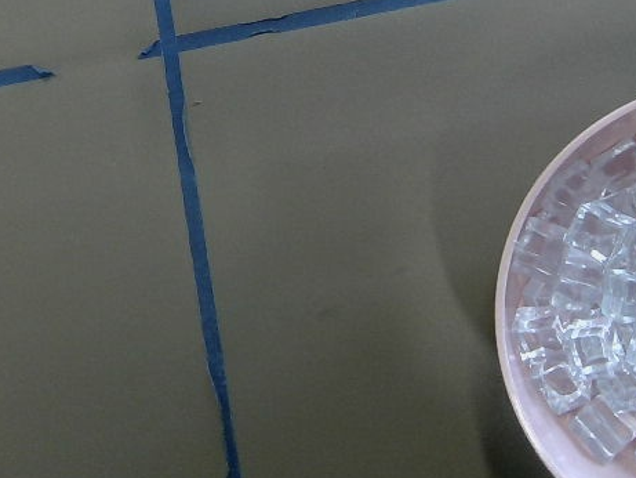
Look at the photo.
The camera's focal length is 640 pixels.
The ice seen at (603, 430) width?
About 27 mm
what depth is the ice seen at (603, 430) at
About 307 mm
